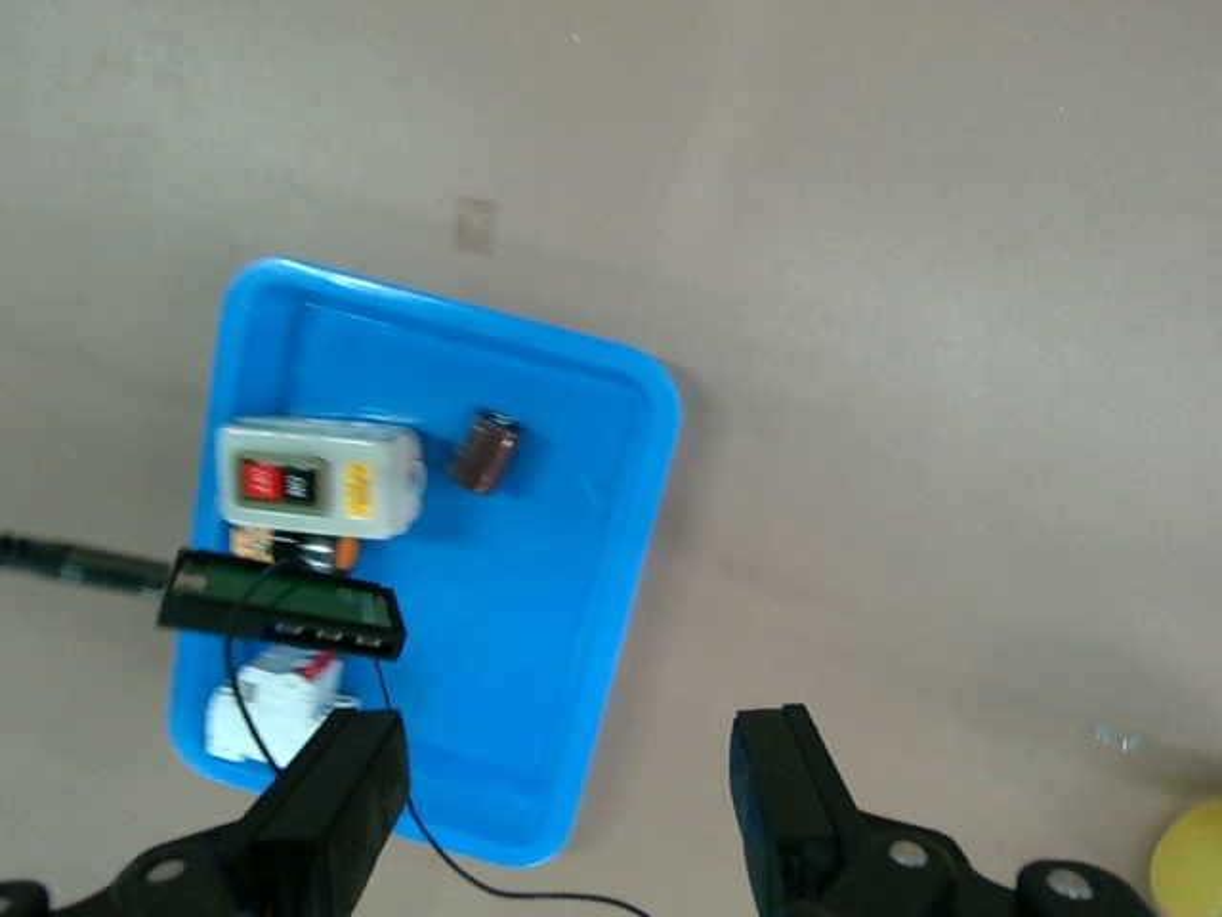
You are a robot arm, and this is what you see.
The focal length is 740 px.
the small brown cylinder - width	2.8 cm.
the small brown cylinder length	4.7 cm.
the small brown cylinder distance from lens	41.5 cm.
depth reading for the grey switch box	39.6 cm.
